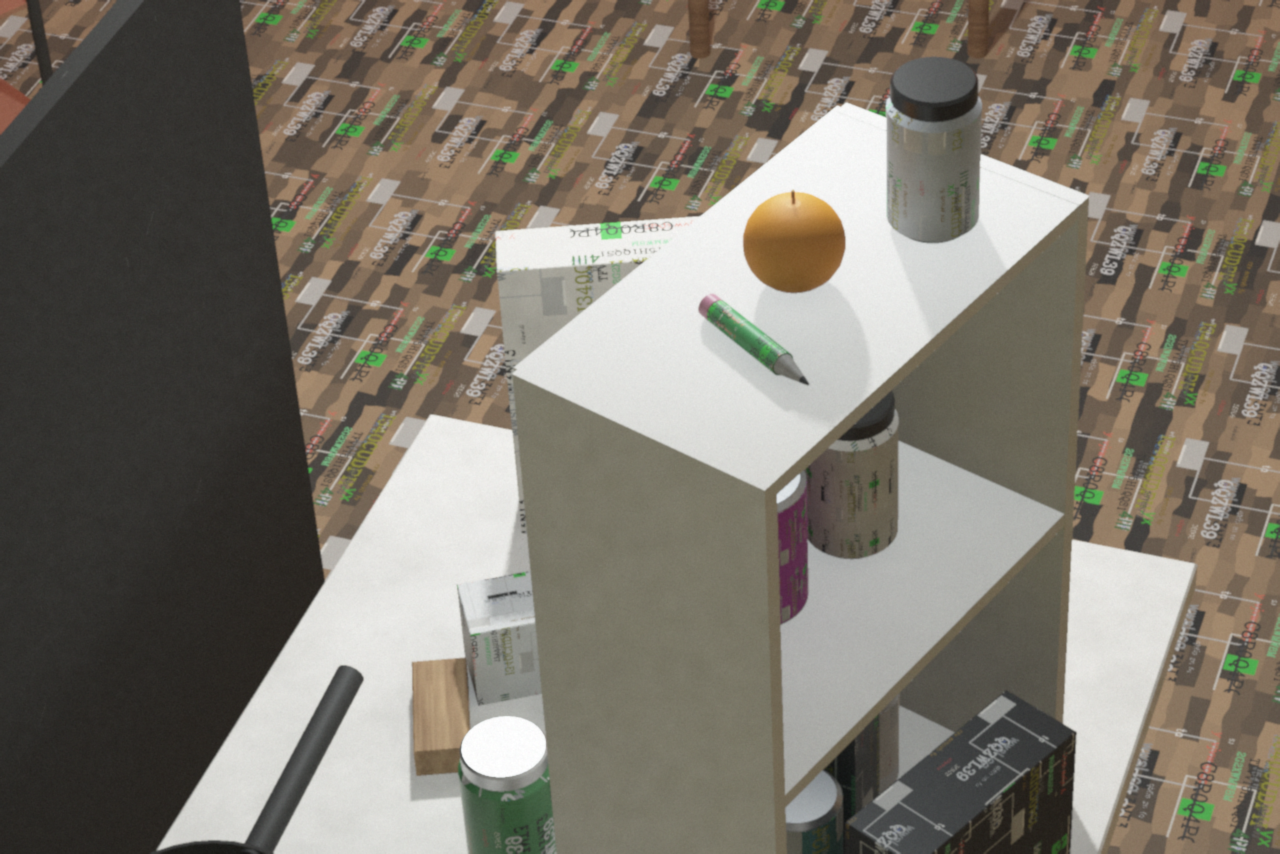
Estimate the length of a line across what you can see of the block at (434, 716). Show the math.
Actual size ~ 4.4 cm
Edge pixels: (413, 717), (469, 715)
Size in the image = sqrt((469 - 413)**2 + (717 - 715)**2) = 56 px
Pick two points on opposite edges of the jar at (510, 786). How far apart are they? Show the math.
Actual size ~ 6.4 cm
Edge pixels: (460, 791), (549, 783)
Size in the image = sqrt((549 - 460)**2 + (791 - 783)**2) = 89 px
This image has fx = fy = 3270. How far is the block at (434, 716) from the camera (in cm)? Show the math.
Distance from the camera = focal length * actual size / size in the image = 3270 * 4.4 / 56 = 256.9 cm
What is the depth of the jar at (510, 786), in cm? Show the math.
Distance from the camera = focal length * actual size / size in the image = 3270 * 6.4 / 89 = 235.1 cm
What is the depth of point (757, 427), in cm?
197.5
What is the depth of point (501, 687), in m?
2.58
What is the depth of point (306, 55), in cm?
454.2
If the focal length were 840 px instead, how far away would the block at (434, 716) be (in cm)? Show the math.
Distance from the camera = focal length * actual size / size in the image = 840 * 4.4 / 56 = 66.0 cm
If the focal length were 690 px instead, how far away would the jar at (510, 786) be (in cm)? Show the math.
Distance from the camera = focal length * actual size / size in the image = 690 * 6.4 / 89 = 49.6 cm
